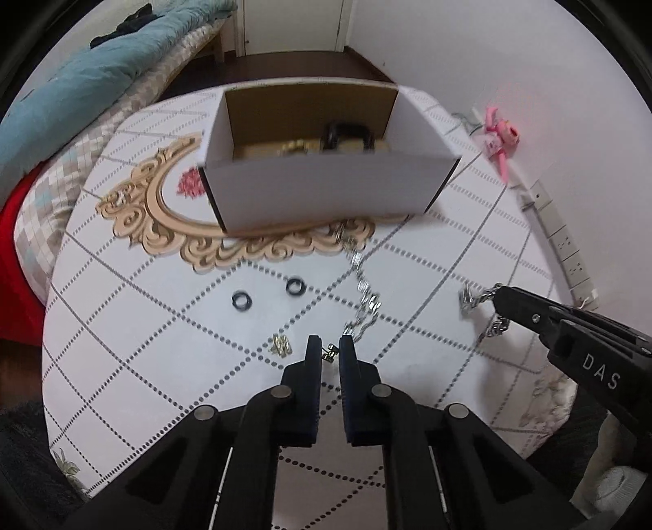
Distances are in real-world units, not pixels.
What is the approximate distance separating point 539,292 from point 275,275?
0.27m

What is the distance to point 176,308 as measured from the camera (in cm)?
15.5

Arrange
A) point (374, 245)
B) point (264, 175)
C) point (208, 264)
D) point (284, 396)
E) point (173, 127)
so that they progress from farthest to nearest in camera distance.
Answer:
1. point (173, 127)
2. point (374, 245)
3. point (208, 264)
4. point (264, 175)
5. point (284, 396)

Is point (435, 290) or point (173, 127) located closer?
point (435, 290)

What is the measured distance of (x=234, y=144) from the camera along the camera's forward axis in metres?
0.22

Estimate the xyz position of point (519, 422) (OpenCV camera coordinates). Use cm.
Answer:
(16.7, 12.7, 14.2)

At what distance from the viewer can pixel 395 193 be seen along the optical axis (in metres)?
0.18

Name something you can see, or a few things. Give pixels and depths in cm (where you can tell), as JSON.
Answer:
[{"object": "white cardboard box", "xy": [326, 192], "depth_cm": 16.6}, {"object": "table", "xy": [163, 366], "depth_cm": 13.7}, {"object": "small gold earring", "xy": [330, 353], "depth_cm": 15.5}, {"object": "silver necklace", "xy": [363, 293]}, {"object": "teal blanket", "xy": [82, 81]}]

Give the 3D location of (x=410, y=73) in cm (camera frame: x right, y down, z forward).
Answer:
(44.2, -109.5, 95.6)

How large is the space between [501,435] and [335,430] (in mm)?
142

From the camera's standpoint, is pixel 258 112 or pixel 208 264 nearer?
pixel 208 264

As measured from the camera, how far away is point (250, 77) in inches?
45.19

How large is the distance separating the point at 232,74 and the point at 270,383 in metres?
1.85

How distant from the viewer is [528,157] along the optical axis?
21.33 inches

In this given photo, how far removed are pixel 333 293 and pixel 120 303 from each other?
6.72 inches

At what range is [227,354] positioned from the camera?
0.15 meters

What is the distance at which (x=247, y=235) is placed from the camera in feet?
0.60

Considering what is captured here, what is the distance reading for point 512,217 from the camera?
0.23m
